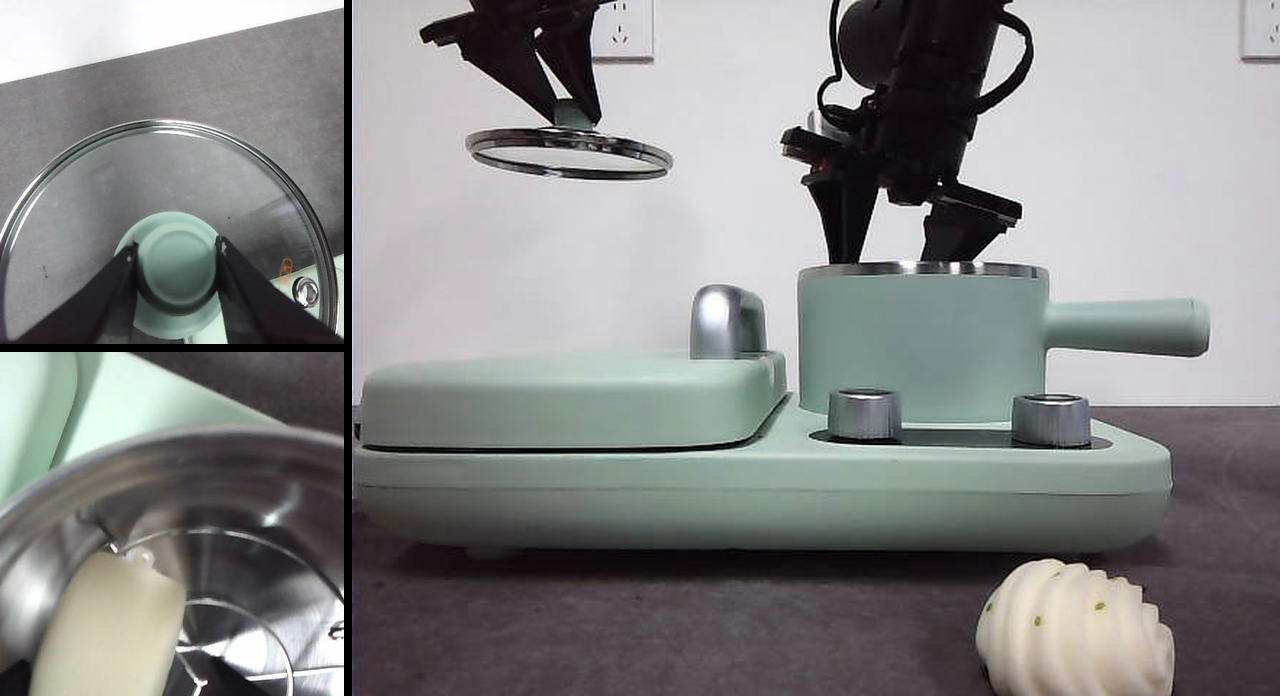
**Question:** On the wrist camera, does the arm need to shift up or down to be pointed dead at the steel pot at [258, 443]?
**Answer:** up

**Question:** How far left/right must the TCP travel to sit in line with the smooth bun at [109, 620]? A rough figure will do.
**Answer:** 3 millimeters to the left

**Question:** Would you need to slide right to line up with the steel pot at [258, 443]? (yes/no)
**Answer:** yes

